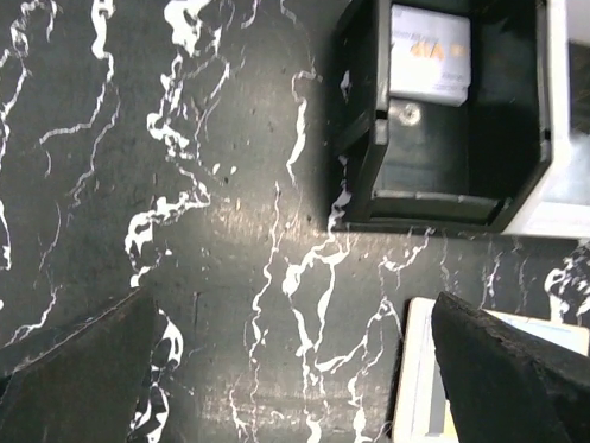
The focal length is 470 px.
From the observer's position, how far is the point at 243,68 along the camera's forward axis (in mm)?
333

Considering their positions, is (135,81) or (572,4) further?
(572,4)

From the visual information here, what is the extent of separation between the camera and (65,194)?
29.7cm

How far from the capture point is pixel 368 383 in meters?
0.325

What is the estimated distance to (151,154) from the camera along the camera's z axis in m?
0.312

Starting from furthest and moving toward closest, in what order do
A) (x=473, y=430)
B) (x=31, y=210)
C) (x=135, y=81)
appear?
(x=135, y=81)
(x=31, y=210)
(x=473, y=430)

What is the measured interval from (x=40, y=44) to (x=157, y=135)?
9.3 centimetres

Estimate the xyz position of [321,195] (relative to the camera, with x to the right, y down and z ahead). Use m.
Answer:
(0.019, -0.018, 0.334)

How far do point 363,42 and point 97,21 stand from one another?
0.582 ft

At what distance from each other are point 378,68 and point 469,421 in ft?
0.691

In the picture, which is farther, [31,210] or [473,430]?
[31,210]

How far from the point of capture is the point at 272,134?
332 mm

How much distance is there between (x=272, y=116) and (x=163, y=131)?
76 mm

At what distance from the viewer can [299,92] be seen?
1.117ft

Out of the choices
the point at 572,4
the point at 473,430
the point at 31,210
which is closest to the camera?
the point at 473,430

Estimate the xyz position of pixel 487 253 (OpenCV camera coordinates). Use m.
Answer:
(0.149, 0.025, 0.358)

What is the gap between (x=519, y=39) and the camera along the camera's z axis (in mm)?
314

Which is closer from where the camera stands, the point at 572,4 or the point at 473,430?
the point at 473,430

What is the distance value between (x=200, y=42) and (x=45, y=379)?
28.9cm

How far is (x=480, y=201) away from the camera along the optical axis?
312 mm

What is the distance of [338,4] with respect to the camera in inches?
14.03

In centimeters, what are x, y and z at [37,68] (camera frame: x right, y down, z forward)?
(-16.6, -9.9, 30.3)

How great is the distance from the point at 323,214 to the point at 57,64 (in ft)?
0.662
